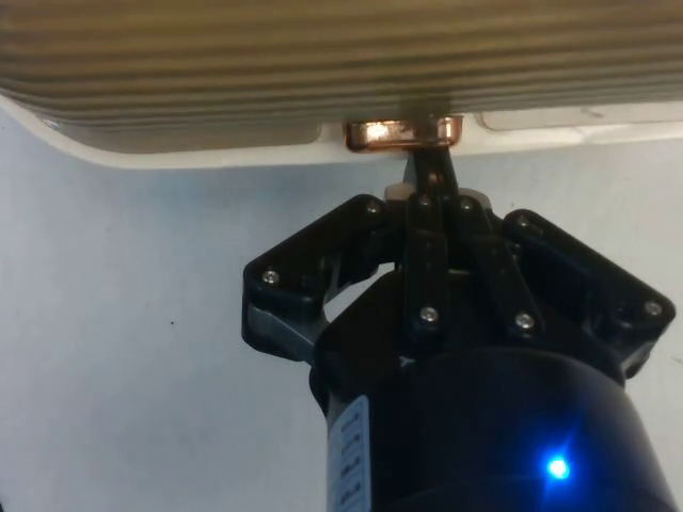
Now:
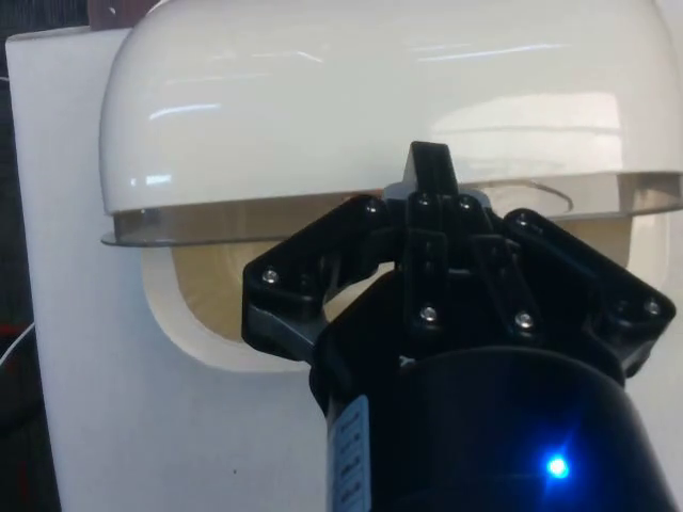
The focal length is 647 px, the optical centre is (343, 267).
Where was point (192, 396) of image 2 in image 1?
[102, 228]
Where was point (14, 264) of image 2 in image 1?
out of view
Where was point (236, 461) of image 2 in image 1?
[170, 312]
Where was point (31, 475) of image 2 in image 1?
out of view
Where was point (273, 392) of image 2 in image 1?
[213, 221]
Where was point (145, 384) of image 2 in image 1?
[35, 213]
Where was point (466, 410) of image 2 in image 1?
on the gripper
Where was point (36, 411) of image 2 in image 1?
out of view
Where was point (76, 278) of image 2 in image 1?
out of view
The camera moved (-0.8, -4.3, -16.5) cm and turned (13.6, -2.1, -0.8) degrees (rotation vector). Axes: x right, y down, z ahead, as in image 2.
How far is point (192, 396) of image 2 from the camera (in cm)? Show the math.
Same point in image 1: (102, 228)
Lens distortion: small
Corrected for the turn = (102, 228) rotated by (-13.6, 2.1, 0.8) degrees = (125, 379)
Disparity in x = 125 - 192 = -67 px
Pixels from centre = 125 - 343 = -218 px
Depth = (focal length * move right - pixels from centre * move ahead) / disparity = (647 * (-0.8) - (-218) * (-16.5)) / (-67) = (-517.6 - 3597) / (-67) = -4114.6 / (-67) = 61.4 cm
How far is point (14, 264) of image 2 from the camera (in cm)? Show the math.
Same point in image 1: out of view, so can't triangulate
Depth ~ 153.4 cm
